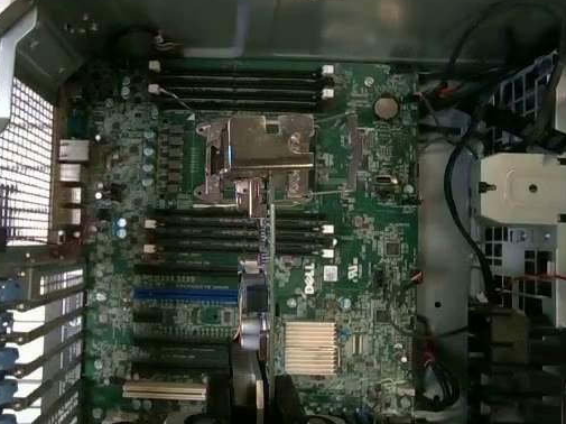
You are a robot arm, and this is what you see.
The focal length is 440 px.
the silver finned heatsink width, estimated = 4.6 cm.
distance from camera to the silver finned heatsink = 38.0 cm.
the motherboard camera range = 38.4 cm.
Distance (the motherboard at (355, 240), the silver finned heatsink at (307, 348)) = 10.2 cm.
